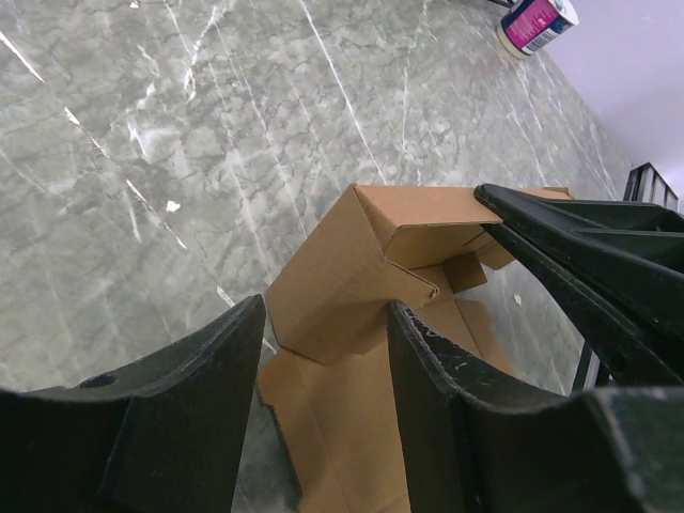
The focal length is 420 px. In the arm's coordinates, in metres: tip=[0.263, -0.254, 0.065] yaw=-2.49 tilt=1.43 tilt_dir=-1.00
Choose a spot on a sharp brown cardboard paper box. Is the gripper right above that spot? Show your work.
Sharp brown cardboard paper box: at (336, 403)
Where the gripper would land: (291, 331)
Offset right in the picture ≈ 0.035 m
Offset up in the picture ≈ -0.020 m
Picture right, in the arm's axes = (cos(yaw), sin(yaw)) = (cos(-2.49), sin(-2.49)) = (-0.795, -0.606)
Picture up, in the arm's axes = (-sin(yaw), cos(yaw)) = (0.606, -0.795)
Move = offset right × picture right + offset up × picture up = 0.035 × (-0.795, -0.606) + (-0.020) × (0.606, -0.795) = (-0.040, -0.005) m
Target = tip + move = (0.263, -0.254) + (-0.040, -0.005) = (0.223, -0.259) m
Length of the move = √((-0.040)² + (-0.005)²) = 0.040 m
Lined up (within 0.02 m)? 0.040 ≥ 0.02, so no
